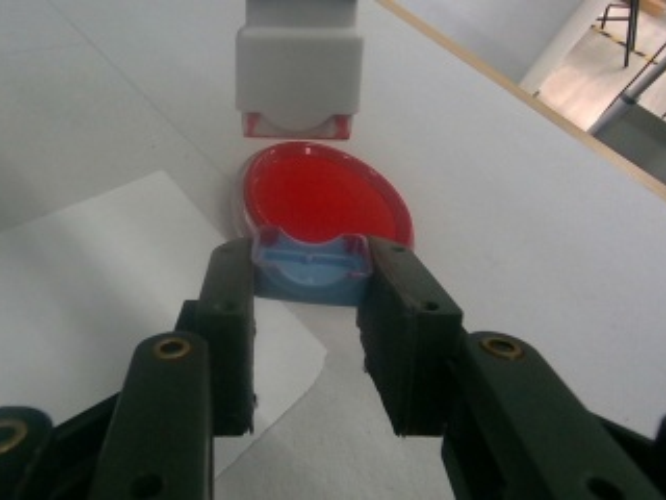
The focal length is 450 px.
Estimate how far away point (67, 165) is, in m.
0.176
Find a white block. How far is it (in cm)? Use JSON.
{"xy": [300, 71], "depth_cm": 8.4}
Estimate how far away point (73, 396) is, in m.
0.124
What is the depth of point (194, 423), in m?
0.052
